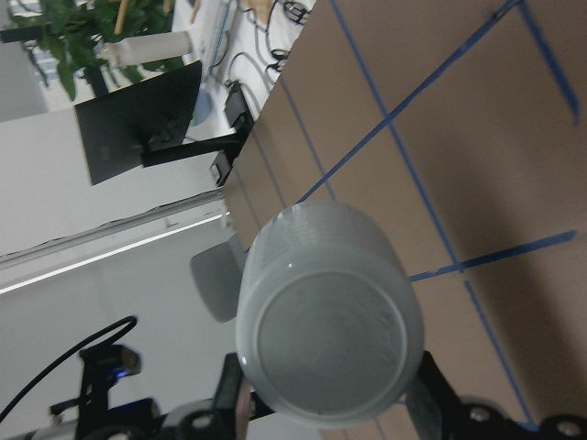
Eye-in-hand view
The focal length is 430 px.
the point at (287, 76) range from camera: 33.9 inches
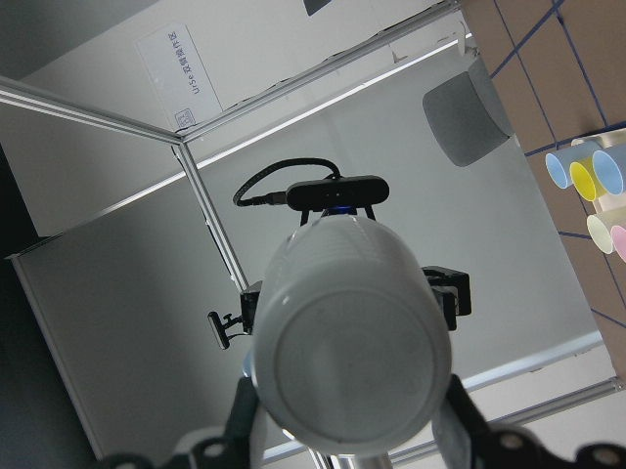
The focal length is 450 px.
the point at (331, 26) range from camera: 97.1 inches
